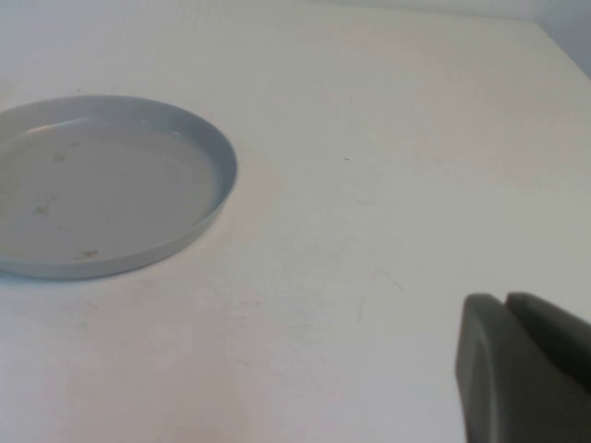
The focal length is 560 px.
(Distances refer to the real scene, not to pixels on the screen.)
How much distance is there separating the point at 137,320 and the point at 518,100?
428 millimetres

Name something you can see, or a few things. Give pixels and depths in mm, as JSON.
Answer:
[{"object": "grey-blue plate", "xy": [209, 199], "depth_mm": 366}]

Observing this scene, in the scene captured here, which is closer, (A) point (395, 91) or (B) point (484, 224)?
(B) point (484, 224)

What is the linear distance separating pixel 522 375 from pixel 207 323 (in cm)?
22.5

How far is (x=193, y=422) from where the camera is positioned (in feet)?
0.813

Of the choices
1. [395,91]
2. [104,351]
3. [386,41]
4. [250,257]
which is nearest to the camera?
[104,351]

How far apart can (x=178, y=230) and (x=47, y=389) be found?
0.119 m

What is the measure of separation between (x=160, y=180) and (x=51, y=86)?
17.3 cm

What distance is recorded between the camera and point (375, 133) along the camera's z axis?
466 millimetres

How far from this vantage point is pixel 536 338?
0.309 ft

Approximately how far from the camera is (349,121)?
0.477 m

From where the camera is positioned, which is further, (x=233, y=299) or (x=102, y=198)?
(x=102, y=198)

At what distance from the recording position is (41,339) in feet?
0.905

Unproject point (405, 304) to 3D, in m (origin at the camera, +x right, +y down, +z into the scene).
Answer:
(0.063, 0.040, 0.315)

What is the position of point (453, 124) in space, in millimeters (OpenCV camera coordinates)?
(140, -96, 491)

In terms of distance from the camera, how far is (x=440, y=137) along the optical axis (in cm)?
46.9

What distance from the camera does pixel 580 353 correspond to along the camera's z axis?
0.090 meters

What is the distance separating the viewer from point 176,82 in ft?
1.651
